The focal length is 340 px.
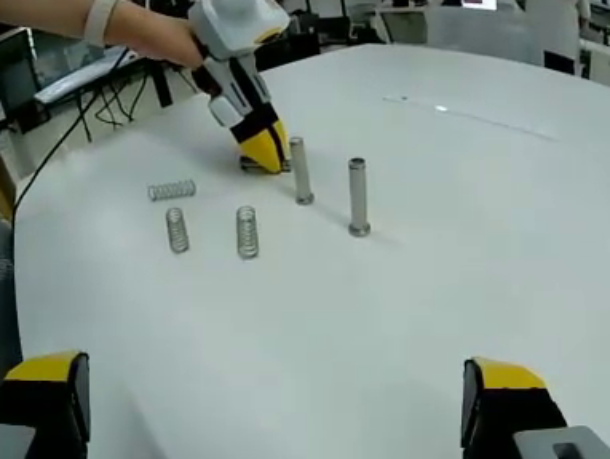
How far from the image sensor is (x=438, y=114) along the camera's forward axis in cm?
44.3

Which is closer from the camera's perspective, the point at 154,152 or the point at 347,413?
the point at 347,413

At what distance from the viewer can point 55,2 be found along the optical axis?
190mm

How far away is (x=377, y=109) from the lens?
478 millimetres

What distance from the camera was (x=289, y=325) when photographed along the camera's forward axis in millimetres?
194

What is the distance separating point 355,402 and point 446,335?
64 mm

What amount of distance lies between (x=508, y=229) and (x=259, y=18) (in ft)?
0.884

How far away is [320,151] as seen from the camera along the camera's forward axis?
0.381 metres

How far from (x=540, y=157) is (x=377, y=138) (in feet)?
0.664

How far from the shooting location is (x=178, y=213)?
28.9 centimetres

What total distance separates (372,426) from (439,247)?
5.39 inches

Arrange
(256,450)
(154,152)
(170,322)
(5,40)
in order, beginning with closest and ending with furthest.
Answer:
(256,450) < (170,322) < (154,152) < (5,40)

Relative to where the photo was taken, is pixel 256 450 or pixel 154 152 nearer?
pixel 256 450

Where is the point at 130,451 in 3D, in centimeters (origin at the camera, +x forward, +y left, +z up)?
(13.0, 8.6, -11.7)

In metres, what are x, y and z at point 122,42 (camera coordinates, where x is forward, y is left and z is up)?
(0.244, 0.165, 0.173)

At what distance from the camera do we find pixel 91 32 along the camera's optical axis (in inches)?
8.79

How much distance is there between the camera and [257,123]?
12.41 inches

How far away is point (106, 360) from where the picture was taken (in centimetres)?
17.7

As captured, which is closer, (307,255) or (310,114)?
(307,255)

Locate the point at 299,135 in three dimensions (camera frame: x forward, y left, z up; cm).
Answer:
(42.8, 0.6, 12.2)

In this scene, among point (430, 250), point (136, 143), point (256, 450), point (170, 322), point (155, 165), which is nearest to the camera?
point (256, 450)

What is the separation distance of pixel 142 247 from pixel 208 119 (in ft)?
1.136

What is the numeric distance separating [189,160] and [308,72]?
483mm
